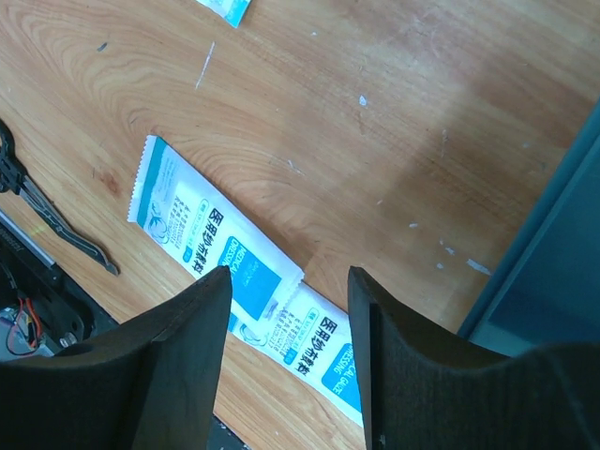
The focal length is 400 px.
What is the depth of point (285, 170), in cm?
16.6
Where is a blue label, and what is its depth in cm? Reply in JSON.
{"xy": [254, 280], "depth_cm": 18.9}
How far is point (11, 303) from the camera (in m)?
0.333
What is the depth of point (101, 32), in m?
0.188
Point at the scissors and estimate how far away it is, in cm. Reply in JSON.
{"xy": [8, 178], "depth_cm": 28.1}
